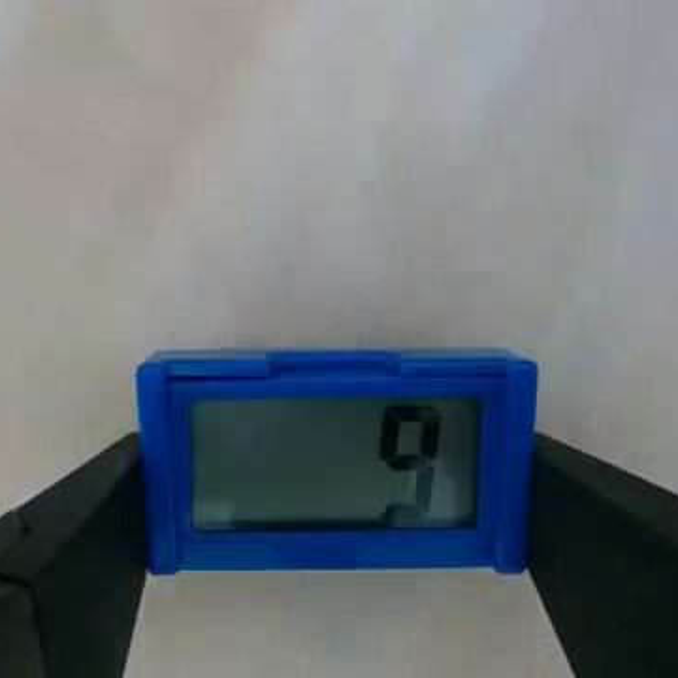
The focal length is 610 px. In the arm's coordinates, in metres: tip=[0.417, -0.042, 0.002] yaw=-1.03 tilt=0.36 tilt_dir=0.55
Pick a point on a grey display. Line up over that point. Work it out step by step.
Grey display: at (309, 464)
Going straight down, the gripper lands at: (327, 451)
Gap right in the image ≈ -0.004 m
Gap up in the image ≈ 0.000 m
Image right, in the arm's axes = (cos(yaw), sin(yaw)) = (cos(-1.03), sin(-1.03)) = (0.515, -0.857)
Image up, in the arm's axes = (-sin(yaw), cos(yaw)) = (0.857, 0.515)
Move = gap right · image right + gap up · image up = -0.004 · (0.515, -0.857) + 0.000 · (0.857, 0.515) = (-0.002, 0.003) m
Target = tip + move = (0.417, -0.042) + (-0.002, 0.003) = (0.415, -0.039) m
Distance to move = √((-0.002)² + 0.003²) = 0.004 m
Lined up before moving (within 0.02 m)? 0.004 < 0.02, so yes
